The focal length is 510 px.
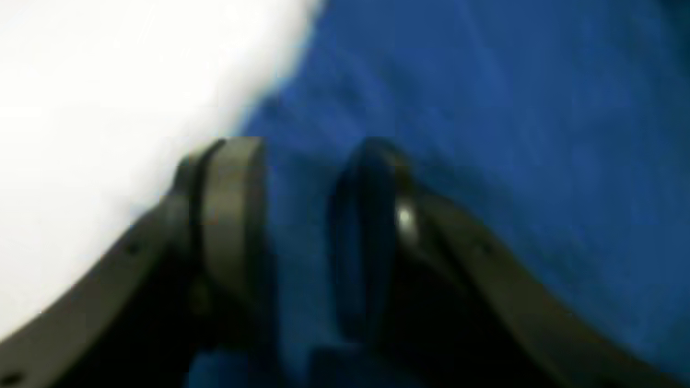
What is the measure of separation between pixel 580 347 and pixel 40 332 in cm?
6.7

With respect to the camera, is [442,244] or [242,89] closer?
[442,244]

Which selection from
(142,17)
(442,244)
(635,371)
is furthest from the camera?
(142,17)

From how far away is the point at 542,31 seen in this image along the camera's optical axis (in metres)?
0.15

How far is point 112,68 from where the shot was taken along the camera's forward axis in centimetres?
14.3

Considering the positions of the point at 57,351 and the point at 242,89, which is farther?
the point at 242,89

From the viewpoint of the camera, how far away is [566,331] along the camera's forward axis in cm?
6.5

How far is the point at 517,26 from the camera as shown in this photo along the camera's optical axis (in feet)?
0.48

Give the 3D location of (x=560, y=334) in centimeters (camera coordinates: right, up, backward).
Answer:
(2.7, -1.8, -6.4)

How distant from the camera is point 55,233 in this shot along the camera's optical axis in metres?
0.14

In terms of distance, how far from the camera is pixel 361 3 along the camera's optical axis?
14.9cm

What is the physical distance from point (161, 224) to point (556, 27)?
0.12 meters

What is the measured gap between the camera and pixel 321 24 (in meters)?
0.15

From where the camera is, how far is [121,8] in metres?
0.14

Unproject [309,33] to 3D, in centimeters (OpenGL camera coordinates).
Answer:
(-1.0, 4.7, -14.8)

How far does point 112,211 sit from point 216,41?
0.06 meters

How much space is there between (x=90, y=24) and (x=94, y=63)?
1.1cm

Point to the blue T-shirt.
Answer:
(575, 148)
